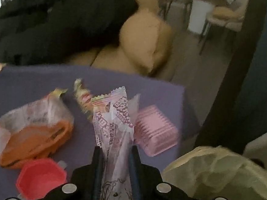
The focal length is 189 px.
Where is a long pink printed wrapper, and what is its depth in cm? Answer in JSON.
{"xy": [114, 144], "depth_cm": 13.2}
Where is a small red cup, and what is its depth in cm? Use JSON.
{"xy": [40, 178], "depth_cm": 23.6}
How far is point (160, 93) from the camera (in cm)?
41.9
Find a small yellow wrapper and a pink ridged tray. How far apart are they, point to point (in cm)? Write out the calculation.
Small yellow wrapper: pixel (82, 96), depth ~ 33.6 cm
Pink ridged tray: pixel (156, 134), depth ~ 28.2 cm
Difference in the image plane ~ 13.5 cm
Depth difference = 33.6 - 28.2 = 5.4 cm
Total distance = sqrt(difference in the image plane**2 + depth difference**2) = sqrt(13.5**2 + 5.4**2) = 14.5 cm
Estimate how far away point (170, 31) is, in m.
0.55
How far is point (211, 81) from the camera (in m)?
1.56
